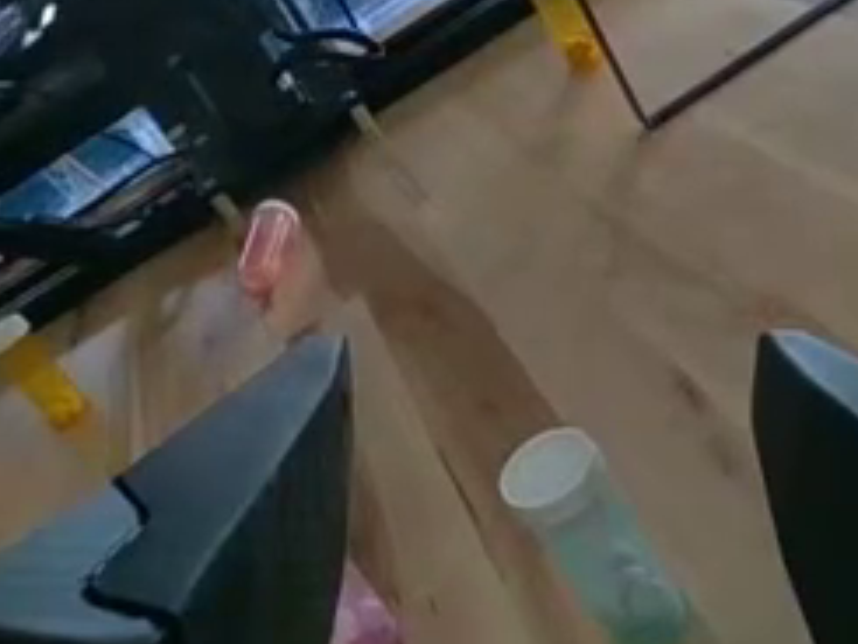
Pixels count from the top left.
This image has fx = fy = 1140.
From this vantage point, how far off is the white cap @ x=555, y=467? 28.5 cm
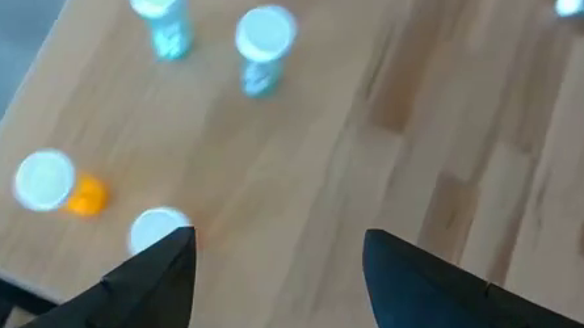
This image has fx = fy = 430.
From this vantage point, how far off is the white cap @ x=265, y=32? 20.9 cm
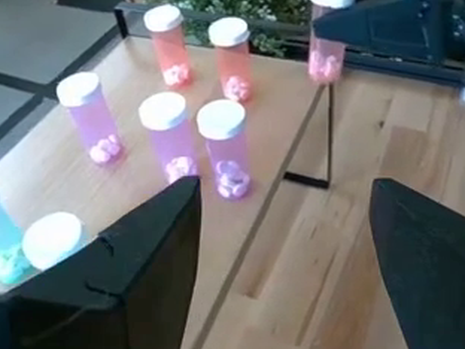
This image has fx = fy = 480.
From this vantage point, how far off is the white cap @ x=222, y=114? 26.8 cm
